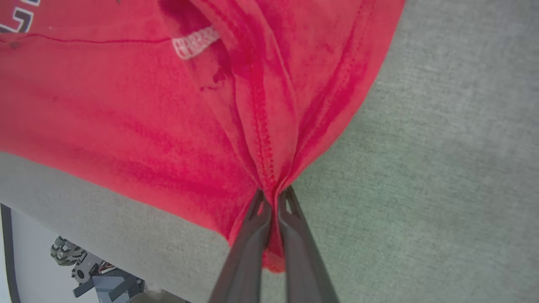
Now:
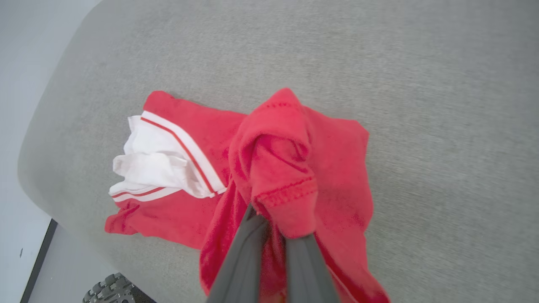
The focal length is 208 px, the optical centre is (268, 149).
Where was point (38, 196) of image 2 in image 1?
out of view
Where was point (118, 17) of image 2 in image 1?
out of view
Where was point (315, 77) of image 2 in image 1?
out of view
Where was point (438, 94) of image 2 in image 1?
out of view
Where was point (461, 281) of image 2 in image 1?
[487, 203]
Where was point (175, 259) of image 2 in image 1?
[86, 208]
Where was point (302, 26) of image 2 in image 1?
out of view
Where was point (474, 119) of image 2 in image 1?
out of view
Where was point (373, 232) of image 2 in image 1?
[356, 141]
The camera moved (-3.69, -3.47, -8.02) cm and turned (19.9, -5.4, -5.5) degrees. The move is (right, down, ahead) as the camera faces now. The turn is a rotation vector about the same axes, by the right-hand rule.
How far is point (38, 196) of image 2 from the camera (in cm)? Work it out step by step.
Match in image 1: out of view, so can't triangulate
Estimated depth ≈ 37.3 cm
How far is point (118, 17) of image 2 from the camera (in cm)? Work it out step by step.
Match in image 1: out of view, so can't triangulate
Estimated depth ≈ 41.1 cm
